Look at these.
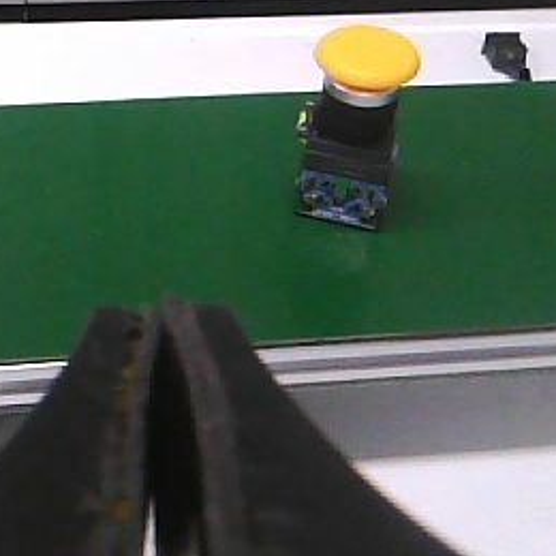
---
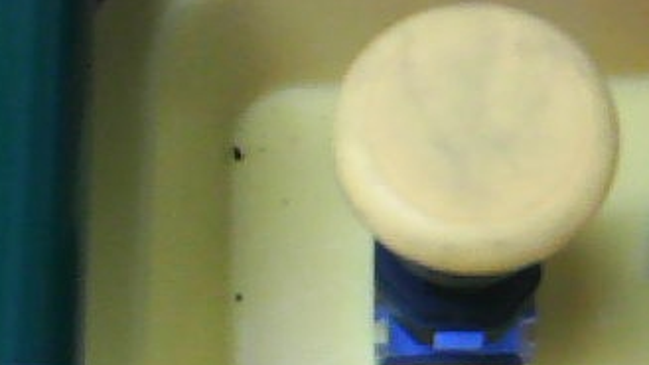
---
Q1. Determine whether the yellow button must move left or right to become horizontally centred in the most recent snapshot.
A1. Left.

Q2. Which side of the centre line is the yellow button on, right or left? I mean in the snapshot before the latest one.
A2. Right.

